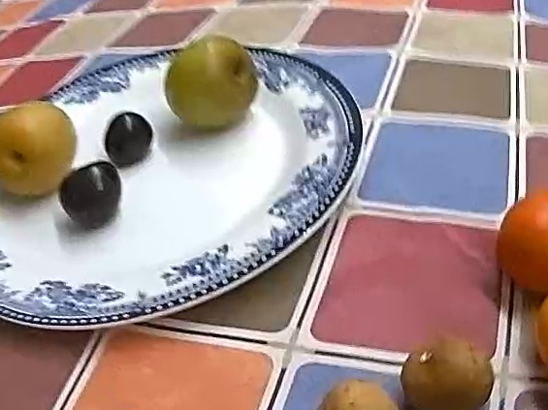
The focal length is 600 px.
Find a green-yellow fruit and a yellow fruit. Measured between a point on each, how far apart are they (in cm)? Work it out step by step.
Green-yellow fruit: pixel (211, 81), depth ~ 28.1 cm
Yellow fruit: pixel (448, 379), depth ~ 17.3 cm
Offset across the image ~ 15.6 cm
Depth offset = 28.1 - 17.3 = 10.8 cm
Distance = sqrt(offset across the image**2 + depth offset**2) = sqrt(15.6**2 + 10.8**2) = 19.0 cm
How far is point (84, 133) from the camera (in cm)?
31.7
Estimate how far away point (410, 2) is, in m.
0.42
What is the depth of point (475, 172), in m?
0.27
